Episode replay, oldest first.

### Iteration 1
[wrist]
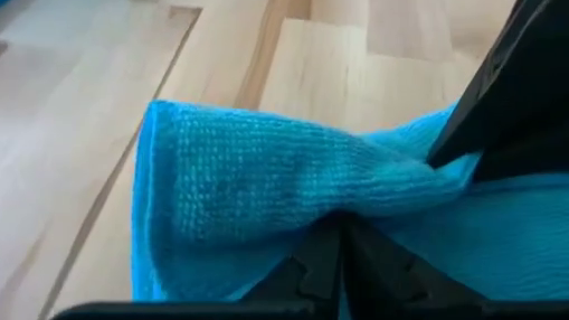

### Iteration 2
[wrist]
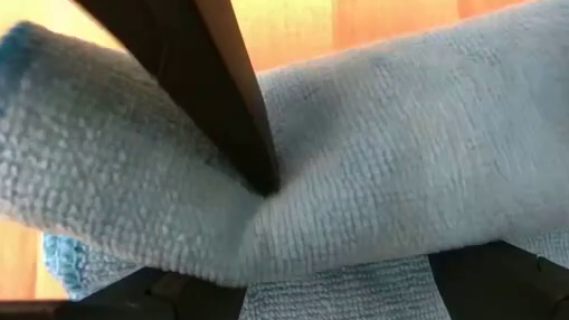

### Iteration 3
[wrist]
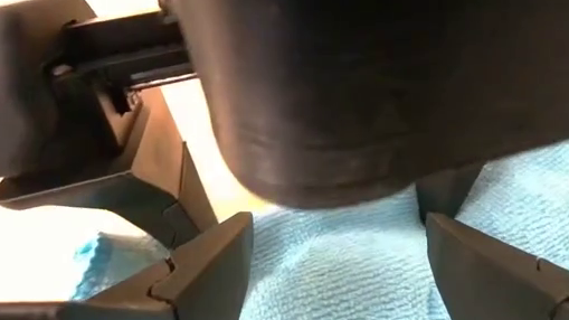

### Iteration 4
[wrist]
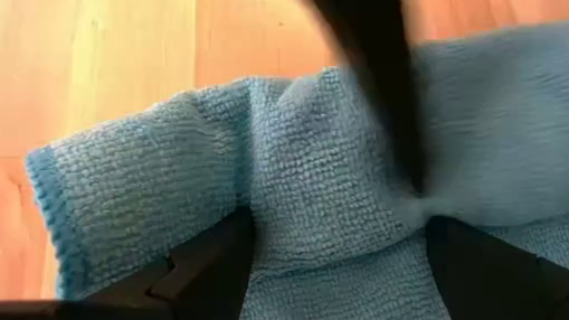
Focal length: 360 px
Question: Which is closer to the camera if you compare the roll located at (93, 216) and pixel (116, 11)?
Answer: the roll located at (93, 216)

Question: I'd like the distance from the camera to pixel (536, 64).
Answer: about 10.8 cm

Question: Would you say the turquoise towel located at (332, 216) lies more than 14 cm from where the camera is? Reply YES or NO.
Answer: NO

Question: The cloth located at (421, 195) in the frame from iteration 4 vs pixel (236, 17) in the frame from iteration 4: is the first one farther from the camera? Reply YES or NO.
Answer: NO

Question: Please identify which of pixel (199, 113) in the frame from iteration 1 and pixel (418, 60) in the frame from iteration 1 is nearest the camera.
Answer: pixel (199, 113) in the frame from iteration 1

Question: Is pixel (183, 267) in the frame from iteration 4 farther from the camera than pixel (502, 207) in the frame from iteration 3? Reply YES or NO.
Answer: NO

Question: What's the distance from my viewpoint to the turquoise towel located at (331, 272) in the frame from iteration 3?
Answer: about 10.1 cm

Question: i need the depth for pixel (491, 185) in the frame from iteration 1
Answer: about 12.4 cm

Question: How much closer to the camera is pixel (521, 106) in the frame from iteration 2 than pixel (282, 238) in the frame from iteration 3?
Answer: 2.1 cm

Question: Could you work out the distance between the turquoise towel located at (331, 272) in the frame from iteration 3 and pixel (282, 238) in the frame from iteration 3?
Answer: about 1.7 cm

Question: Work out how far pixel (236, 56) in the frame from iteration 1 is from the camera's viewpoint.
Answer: about 17.1 cm

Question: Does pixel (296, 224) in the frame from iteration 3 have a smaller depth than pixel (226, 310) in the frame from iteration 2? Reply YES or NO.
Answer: NO

